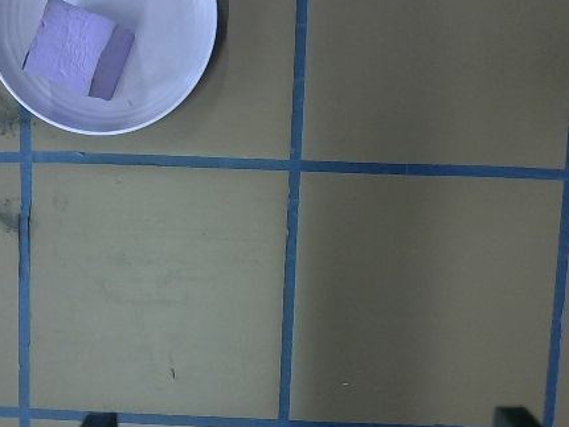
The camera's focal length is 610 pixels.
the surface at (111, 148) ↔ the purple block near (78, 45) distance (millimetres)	102
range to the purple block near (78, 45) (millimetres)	466
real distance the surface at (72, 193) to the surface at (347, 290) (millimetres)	262
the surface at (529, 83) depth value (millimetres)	536
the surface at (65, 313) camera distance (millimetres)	552
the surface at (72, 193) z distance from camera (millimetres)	541
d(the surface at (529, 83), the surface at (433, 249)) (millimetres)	165
